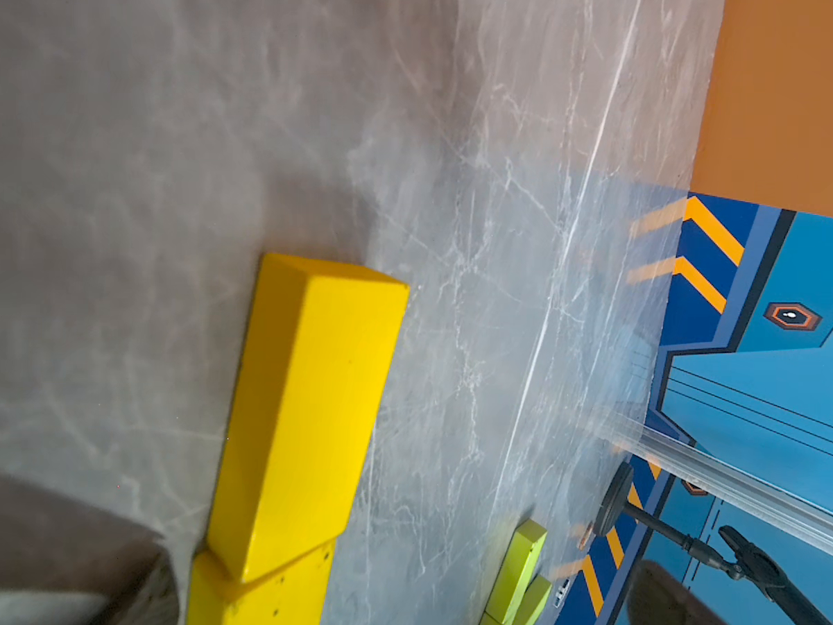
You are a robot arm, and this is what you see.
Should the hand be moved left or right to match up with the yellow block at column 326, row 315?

Left!

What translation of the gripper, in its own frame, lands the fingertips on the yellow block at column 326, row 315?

Left by 1.5 cm; up by 5.1 cm; forward by 1.4 cm

